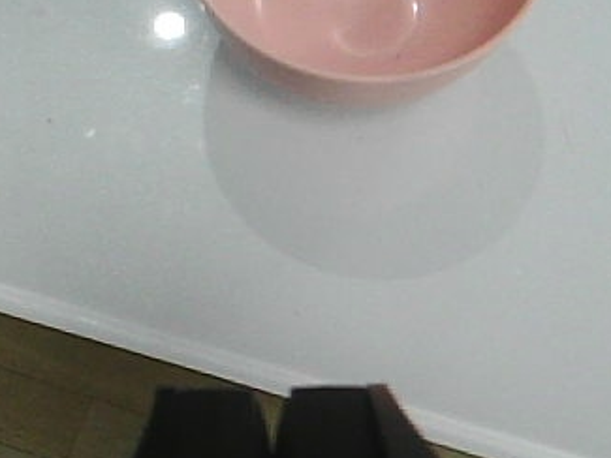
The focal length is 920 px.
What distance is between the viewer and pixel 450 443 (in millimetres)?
325

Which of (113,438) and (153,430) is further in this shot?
(113,438)

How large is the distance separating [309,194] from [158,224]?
0.194ft

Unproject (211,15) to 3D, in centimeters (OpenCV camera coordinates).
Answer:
(-3.3, -7.4, 31.7)

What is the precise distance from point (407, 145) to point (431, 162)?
12 mm

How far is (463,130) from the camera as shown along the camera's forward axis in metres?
0.371

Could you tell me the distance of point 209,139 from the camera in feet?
1.194

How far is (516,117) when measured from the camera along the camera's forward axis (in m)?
0.374

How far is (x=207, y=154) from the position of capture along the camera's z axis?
361 mm

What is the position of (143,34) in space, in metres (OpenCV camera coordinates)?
(-0.067, -0.081, 0.380)

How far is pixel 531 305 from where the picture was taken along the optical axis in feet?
1.135

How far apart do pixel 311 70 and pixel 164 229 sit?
0.087 metres

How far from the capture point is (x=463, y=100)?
376 millimetres

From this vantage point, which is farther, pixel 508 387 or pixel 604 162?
pixel 604 162

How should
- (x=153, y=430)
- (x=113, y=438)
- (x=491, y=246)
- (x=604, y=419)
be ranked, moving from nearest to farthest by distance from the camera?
(x=153, y=430) → (x=604, y=419) → (x=491, y=246) → (x=113, y=438)

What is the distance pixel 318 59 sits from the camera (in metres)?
0.367

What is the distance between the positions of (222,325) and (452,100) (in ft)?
0.429

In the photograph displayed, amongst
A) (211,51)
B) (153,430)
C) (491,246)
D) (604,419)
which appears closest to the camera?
(153,430)

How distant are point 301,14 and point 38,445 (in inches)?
32.78

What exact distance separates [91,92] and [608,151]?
0.677 ft

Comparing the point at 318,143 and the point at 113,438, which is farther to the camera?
the point at 113,438

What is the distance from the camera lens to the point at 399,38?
374mm

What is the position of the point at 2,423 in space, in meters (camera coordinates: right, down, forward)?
(-0.354, 0.228, 1.076)
